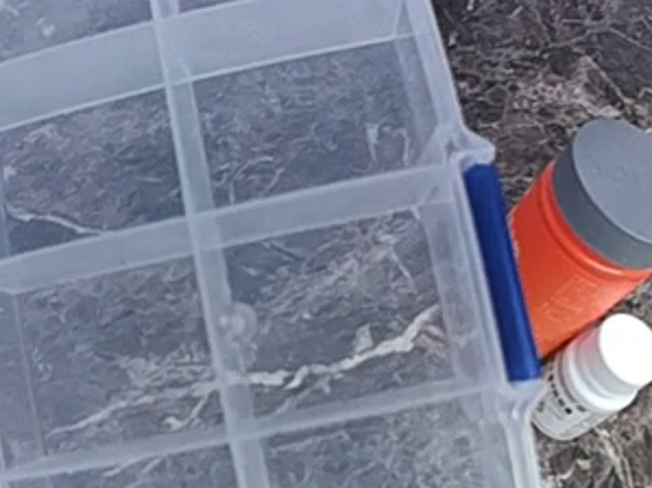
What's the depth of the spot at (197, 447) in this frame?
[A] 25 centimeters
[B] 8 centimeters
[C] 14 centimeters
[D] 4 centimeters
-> B
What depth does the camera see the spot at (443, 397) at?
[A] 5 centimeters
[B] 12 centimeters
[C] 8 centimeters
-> C
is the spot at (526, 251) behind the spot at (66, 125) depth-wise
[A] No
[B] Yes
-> B
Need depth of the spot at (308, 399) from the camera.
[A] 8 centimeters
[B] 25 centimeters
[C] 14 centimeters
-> A
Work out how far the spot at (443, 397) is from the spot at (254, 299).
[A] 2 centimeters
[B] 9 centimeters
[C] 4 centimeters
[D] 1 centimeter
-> A
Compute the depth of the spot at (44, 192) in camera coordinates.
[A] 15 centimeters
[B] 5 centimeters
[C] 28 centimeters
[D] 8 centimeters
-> D
